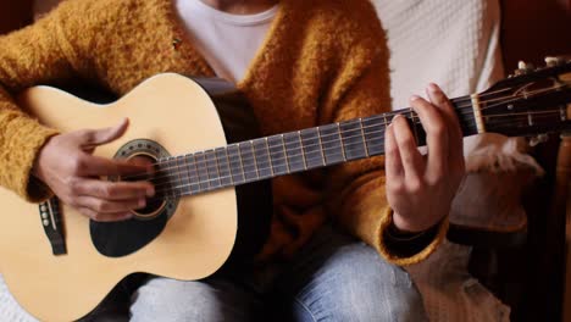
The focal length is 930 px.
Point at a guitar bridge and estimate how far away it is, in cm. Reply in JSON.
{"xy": [53, 225], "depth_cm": 172.6}
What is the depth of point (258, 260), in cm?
166.9
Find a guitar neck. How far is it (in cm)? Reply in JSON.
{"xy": [288, 153], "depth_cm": 153.6}
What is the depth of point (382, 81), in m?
1.716
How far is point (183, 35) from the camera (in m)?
1.702
